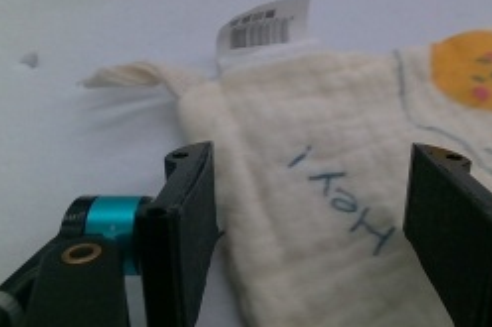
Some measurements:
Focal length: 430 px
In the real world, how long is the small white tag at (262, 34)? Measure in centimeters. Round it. About 3 cm
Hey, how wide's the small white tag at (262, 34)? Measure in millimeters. About 17 mm
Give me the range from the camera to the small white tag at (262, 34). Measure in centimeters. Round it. About 14 cm
